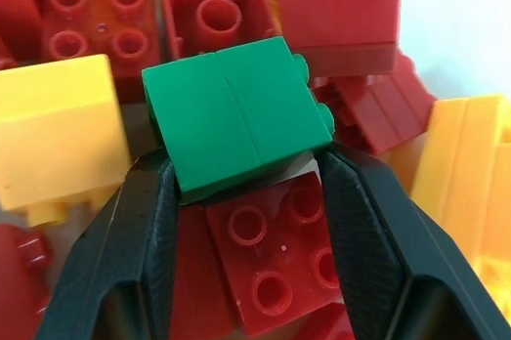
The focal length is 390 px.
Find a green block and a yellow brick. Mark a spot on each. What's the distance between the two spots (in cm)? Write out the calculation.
Green block: pixel (234, 115), depth ≈ 8.7 cm
Yellow brick: pixel (45, 132), depth ≈ 8.3 cm
Gap in the image plane ≈ 4.1 cm
Depth gap = 8.7 - 8.3 = 0.4 cm
Total distance = sqrt(gap in the image plane^2 + depth gap^2) = sqrt(4.1^2 + 0.4^2) = 4.1 cm
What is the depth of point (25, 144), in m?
0.08
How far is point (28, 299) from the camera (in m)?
0.08
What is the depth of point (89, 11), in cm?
10.9
